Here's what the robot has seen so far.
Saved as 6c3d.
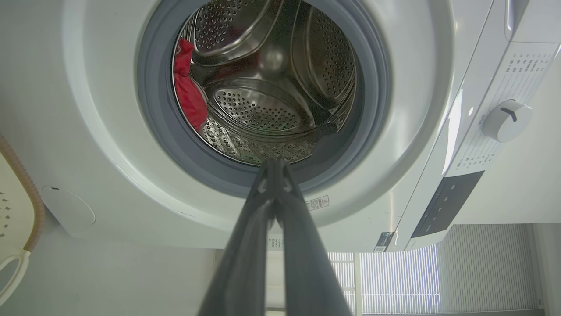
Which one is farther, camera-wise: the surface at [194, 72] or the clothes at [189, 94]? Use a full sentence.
Of the surface at [194, 72] and the clothes at [189, 94], the camera is farther from the surface at [194, 72].

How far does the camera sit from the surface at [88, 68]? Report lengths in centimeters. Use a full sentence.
The camera is separated from the surface at [88, 68] by 28.4 cm.

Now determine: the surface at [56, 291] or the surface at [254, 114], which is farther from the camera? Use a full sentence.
Between the surface at [56, 291] and the surface at [254, 114], the object deeper in the scene is the surface at [254, 114].

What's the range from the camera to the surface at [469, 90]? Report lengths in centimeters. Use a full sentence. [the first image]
The camera depth at the surface at [469, 90] is 26.7 cm.

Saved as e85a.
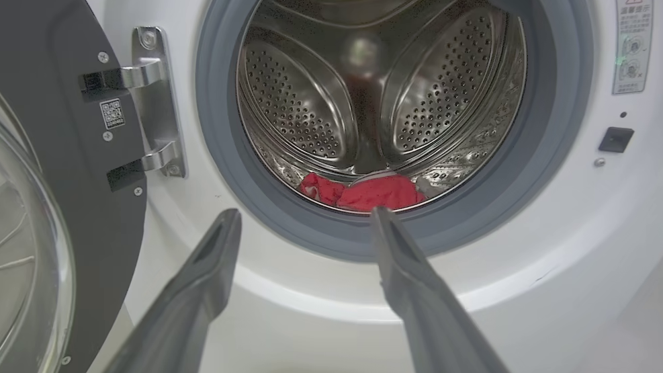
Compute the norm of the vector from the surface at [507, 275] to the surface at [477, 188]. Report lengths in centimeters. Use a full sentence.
The direct distance between the surface at [507, 275] and the surface at [477, 188] works out to 10.5 cm.

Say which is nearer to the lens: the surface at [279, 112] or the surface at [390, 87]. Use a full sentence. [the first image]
Comparing the surface at [279, 112] with the surface at [390, 87], the nearer to the camera is the surface at [390, 87].

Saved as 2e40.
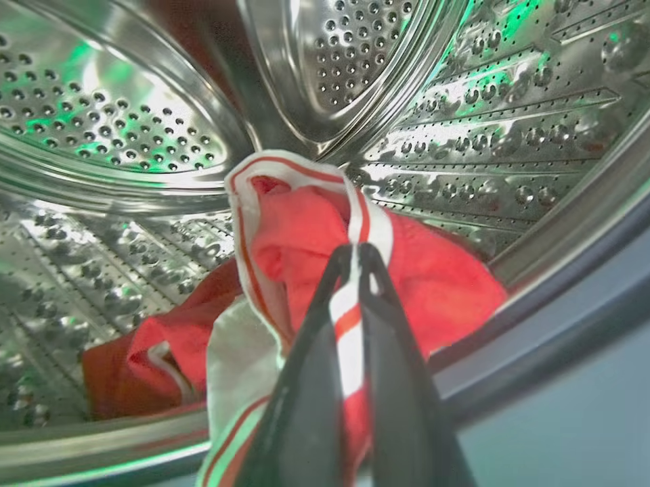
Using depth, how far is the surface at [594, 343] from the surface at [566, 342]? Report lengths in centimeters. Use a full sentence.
The 3D distance between the surface at [594, 343] and the surface at [566, 342] comes to 1.0 cm.

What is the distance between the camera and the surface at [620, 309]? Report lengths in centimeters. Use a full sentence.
The depth of the surface at [620, 309] is 11.2 cm.

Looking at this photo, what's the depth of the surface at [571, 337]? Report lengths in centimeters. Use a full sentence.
The surface at [571, 337] has a depth from the camera of 12.4 cm.

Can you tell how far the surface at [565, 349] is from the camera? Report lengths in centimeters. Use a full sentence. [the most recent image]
Looking through the camera, the surface at [565, 349] is about 12.5 cm away.

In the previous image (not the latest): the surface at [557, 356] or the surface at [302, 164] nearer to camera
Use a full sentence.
For the surface at [557, 356] versus the surface at [302, 164], closer to the camera is the surface at [557, 356].

